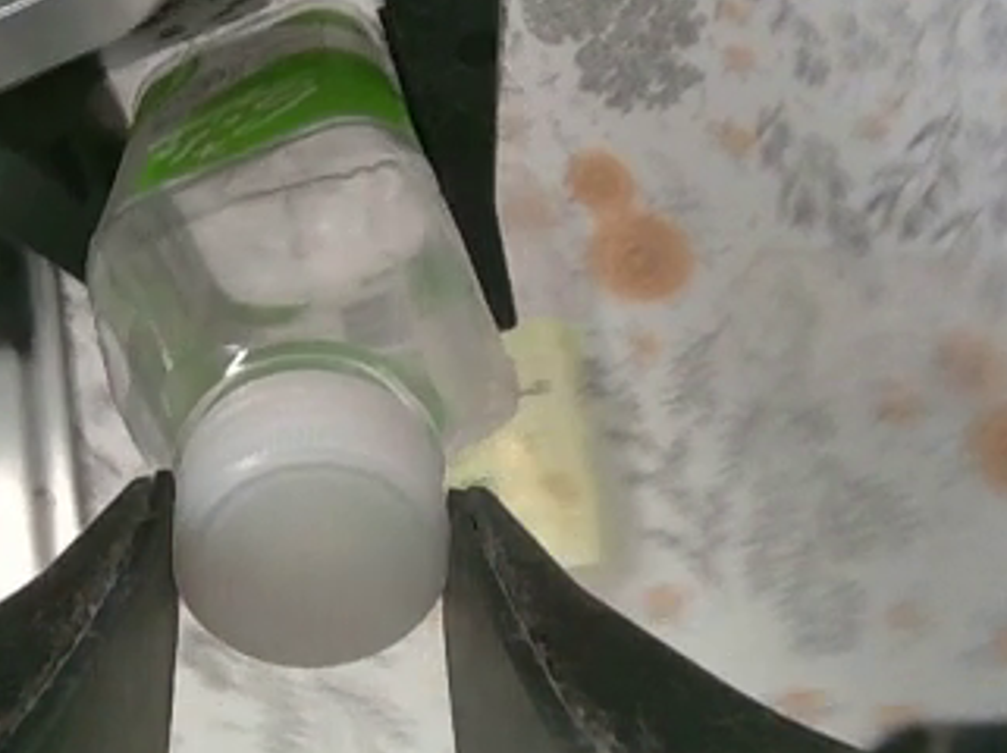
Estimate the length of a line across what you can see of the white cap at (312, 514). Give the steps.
Actual size ≈ 3.4 cm
Edge pixels: (312, 371), (312, 666)
Apparent size = 666 - 371 = 295 px
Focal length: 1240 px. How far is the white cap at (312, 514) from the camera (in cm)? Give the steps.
Distance = focal length · actual size / apparent size = 1240 · 3.4 / 295 = 14.3 cm
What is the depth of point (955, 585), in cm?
47.9
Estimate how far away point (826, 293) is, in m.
0.535
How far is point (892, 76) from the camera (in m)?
0.579
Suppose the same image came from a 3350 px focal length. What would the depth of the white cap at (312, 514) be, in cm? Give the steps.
Distance = focal length · actual size / apparent size = 3350 · 3.4 / 295 = 38.6 cm
